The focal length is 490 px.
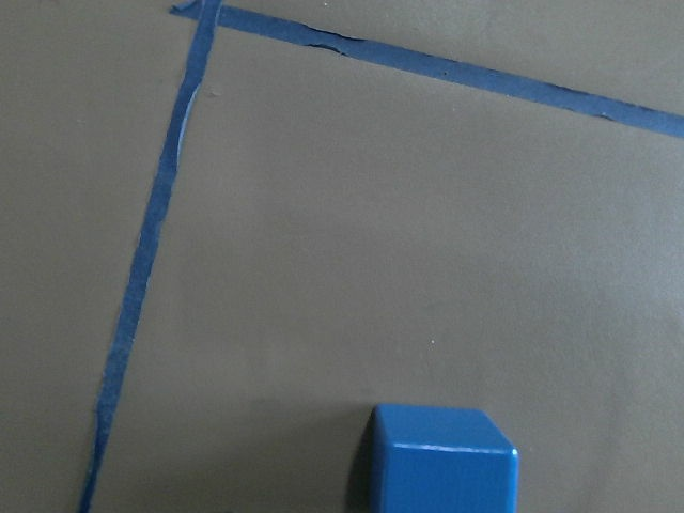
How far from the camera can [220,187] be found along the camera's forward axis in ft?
0.756

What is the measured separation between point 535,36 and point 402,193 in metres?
0.096

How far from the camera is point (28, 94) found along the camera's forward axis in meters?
0.232

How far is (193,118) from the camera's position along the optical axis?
0.231 m

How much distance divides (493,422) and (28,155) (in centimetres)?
24.3

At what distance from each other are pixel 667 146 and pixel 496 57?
0.089 metres

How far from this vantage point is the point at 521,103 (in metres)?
0.229

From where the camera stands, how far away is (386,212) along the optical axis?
0.752 feet

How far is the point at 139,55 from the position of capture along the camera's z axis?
23.1 centimetres

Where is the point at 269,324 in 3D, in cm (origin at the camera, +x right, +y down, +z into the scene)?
(-3.4, 3.2, 22.9)

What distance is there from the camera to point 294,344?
0.752 feet

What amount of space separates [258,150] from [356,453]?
5.83 inches

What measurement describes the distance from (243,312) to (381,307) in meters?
0.064

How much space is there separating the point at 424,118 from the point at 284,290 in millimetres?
103

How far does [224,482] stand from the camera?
0.750 ft

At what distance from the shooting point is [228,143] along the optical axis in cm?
23.1

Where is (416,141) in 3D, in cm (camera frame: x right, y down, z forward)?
(3.4, -5.3, 22.9)

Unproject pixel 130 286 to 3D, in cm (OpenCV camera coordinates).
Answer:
(-9.9, 1.5, 23.0)
